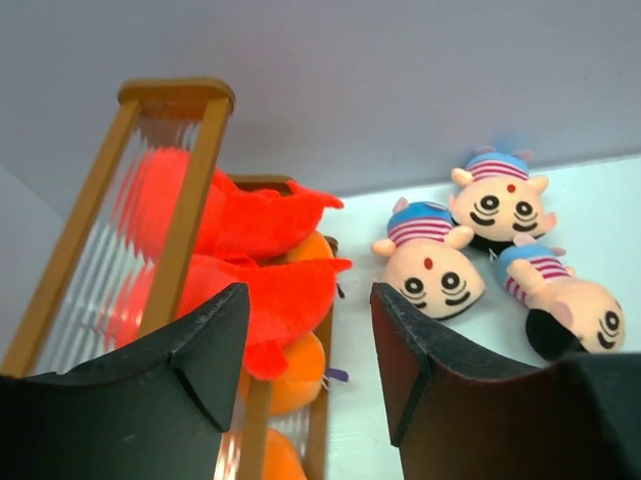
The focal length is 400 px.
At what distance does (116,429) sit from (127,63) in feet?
1.473

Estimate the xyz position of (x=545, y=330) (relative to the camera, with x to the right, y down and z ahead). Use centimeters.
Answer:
(25.3, 10.2, 44.3)

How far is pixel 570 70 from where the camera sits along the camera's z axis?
0.491 m

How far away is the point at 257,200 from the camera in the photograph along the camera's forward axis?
1.287ft

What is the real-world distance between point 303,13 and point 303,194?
6.99 inches

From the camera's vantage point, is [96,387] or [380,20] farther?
[380,20]

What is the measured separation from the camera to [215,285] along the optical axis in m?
0.325

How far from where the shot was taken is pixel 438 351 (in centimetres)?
8.1

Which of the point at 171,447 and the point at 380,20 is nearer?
the point at 171,447

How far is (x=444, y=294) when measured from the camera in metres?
0.475

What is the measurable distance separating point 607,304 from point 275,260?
1.176 ft

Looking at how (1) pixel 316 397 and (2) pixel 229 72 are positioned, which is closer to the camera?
(2) pixel 229 72

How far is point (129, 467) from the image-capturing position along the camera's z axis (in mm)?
68

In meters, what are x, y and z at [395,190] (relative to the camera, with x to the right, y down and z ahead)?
(0.122, -0.081, 0.656)

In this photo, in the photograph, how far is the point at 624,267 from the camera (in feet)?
1.804

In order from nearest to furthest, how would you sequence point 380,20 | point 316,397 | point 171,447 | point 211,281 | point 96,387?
point 96,387
point 171,447
point 211,281
point 380,20
point 316,397

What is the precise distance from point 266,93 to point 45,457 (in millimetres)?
466

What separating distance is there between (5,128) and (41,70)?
0.106 m

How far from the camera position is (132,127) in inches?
14.08

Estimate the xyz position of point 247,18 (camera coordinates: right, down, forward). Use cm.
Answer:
(-7.1, -21.6, 39.2)

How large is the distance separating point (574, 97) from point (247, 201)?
46.1 centimetres

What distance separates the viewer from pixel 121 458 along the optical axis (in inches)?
2.54

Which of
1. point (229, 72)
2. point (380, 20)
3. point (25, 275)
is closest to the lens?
point (380, 20)
